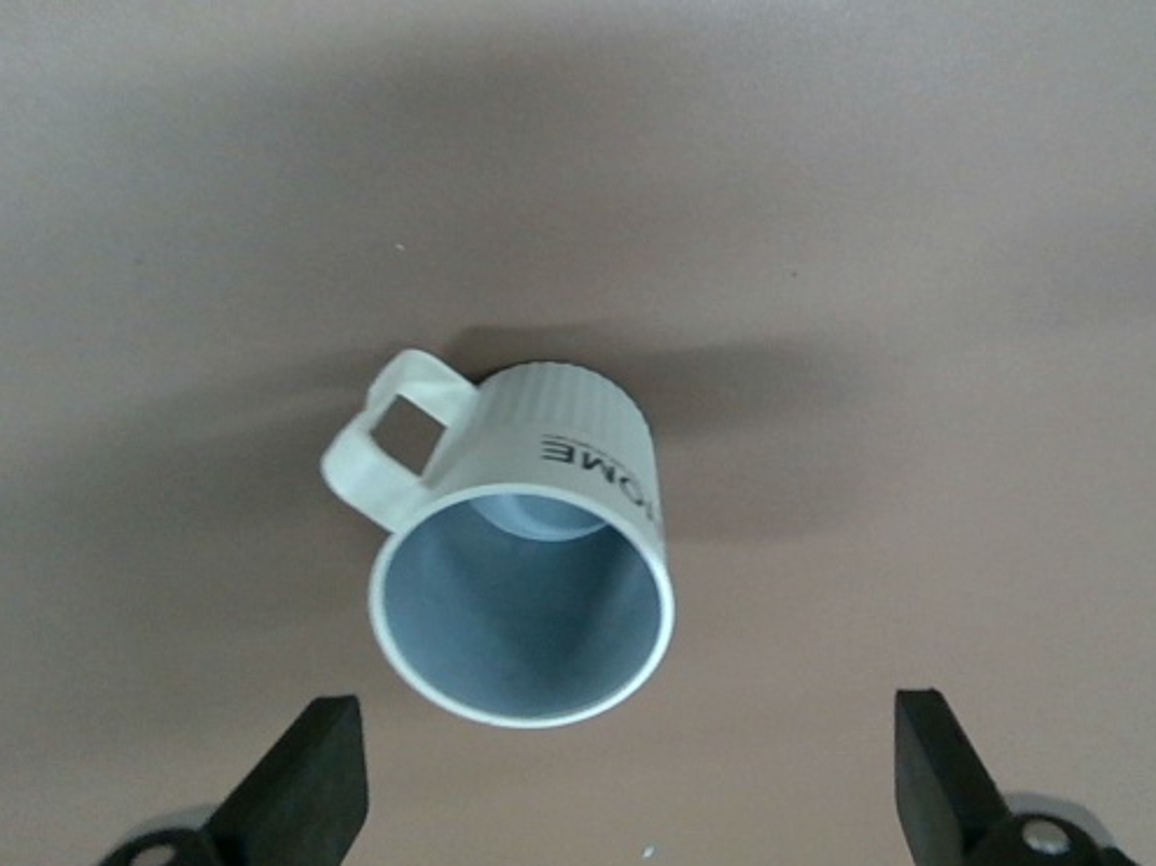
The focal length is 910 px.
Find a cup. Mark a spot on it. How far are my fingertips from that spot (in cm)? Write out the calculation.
Where the fingertips would meet: at (632, 706), depth ≈ 16.4 cm
Cup: at (524, 608), depth ≈ 31.5 cm
Forward = object depth − fingertip depth = 31.5 − 16.4 = 15.1 cm
Right of the fingertips ≈ -4.8 cm
Down from the fingertips ≈ 2.1 cm
Straight-line distance = √(forward² + right² + down²) = √(15.1² + (-4.8)² + 2.1²) = 16.0 cm
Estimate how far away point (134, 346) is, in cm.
31.5
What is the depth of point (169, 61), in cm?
28.0
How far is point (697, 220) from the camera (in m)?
0.308
